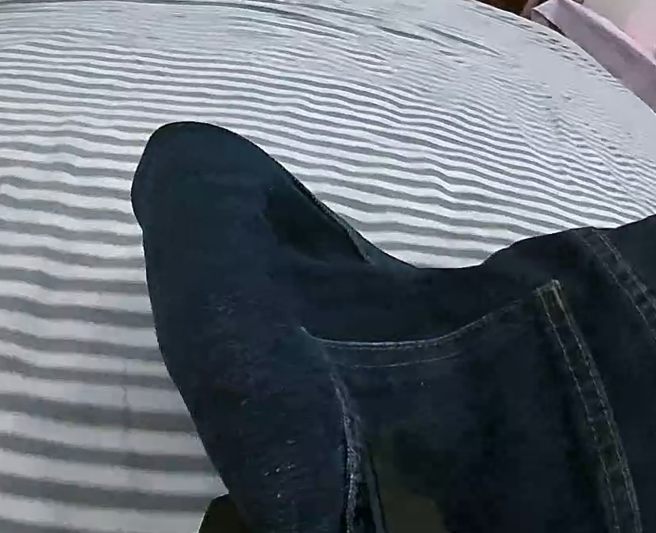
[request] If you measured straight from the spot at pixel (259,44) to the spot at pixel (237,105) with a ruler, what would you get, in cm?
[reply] 13.7cm
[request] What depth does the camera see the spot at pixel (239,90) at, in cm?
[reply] 35.7cm
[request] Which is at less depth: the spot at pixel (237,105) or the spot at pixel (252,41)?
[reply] the spot at pixel (237,105)
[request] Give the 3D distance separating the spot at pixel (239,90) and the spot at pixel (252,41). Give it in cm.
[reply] 11.6cm
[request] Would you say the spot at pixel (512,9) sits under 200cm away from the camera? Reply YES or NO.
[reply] NO
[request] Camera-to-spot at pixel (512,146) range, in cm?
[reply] 43.4cm
